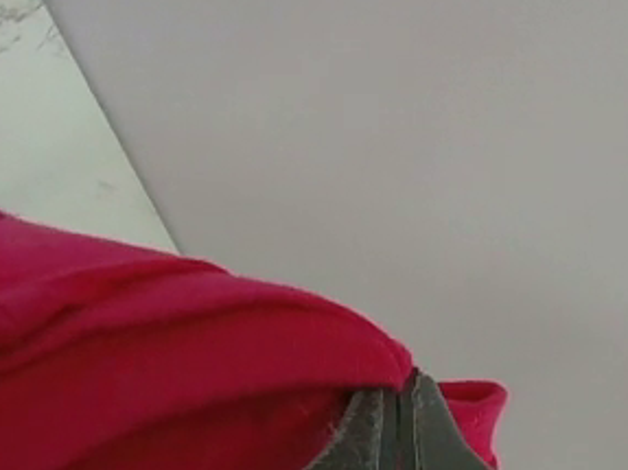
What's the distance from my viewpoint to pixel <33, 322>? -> About 0.168 m from the camera.
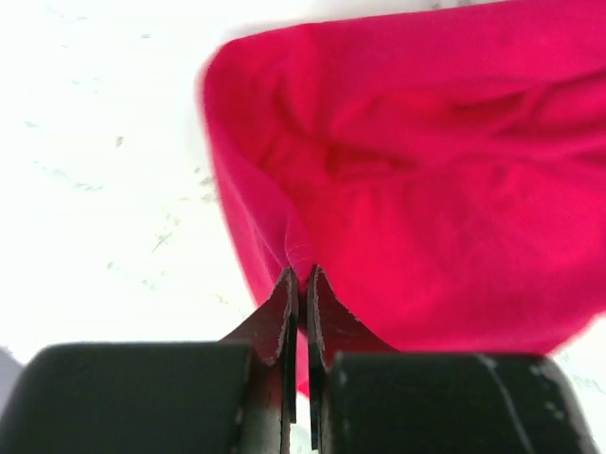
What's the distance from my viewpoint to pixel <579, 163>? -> About 0.221 m from the camera.
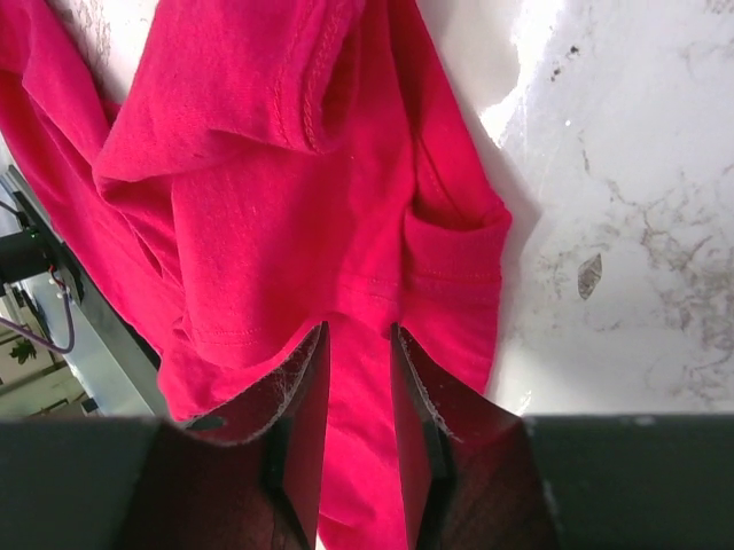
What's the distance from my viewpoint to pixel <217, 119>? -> About 0.110 m from the camera.
